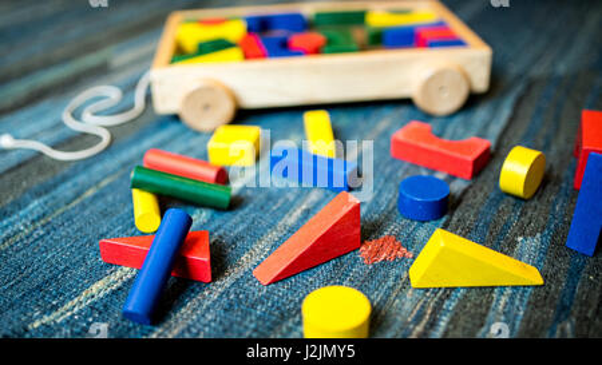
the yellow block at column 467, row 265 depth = 46.8 cm
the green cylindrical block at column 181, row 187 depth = 53.8 cm
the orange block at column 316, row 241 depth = 48.6 cm
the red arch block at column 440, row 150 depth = 57.1 cm
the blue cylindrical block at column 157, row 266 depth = 46.3 cm
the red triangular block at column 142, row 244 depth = 49.5 cm
